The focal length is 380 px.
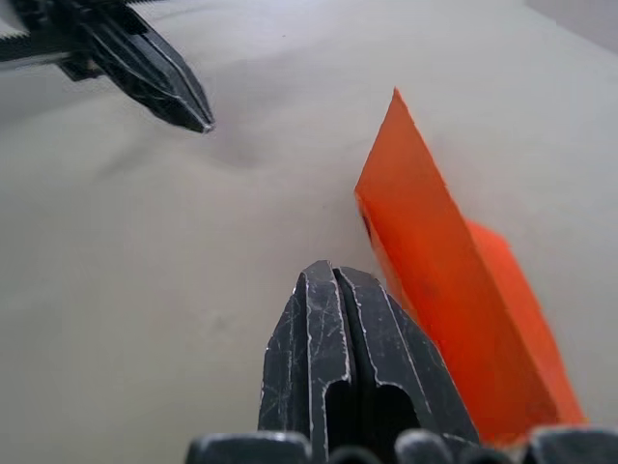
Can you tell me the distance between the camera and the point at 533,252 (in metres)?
0.17

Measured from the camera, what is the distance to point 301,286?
0.261 feet

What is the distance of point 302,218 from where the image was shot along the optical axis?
188 millimetres

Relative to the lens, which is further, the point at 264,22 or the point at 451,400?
the point at 264,22

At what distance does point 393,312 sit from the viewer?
2.85 inches

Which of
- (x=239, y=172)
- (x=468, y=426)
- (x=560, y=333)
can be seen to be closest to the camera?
(x=468, y=426)

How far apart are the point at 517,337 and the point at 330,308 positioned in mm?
59

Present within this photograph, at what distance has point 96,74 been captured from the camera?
18.3 centimetres

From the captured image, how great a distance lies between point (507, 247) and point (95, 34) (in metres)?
0.21

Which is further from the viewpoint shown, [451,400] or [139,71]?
[139,71]

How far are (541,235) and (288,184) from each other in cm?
12.3

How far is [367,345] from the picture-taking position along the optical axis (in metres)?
0.06

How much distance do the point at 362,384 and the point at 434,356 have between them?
0.048 feet

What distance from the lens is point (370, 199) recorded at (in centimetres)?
17.5

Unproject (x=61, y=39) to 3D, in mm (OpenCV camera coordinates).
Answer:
(-111, -85, 166)

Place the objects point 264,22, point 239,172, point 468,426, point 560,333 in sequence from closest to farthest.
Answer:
1. point 468,426
2. point 560,333
3. point 239,172
4. point 264,22

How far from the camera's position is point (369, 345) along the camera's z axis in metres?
0.06

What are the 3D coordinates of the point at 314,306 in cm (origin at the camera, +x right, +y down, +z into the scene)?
(0.1, 1.5, 7.2)

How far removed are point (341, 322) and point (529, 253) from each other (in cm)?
13.4

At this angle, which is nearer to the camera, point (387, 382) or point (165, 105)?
point (387, 382)

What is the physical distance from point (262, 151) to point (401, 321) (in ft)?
0.54

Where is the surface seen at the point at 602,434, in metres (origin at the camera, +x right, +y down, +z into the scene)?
(0.035, 0.024, 0.045)

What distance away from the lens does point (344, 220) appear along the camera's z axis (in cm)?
18.4
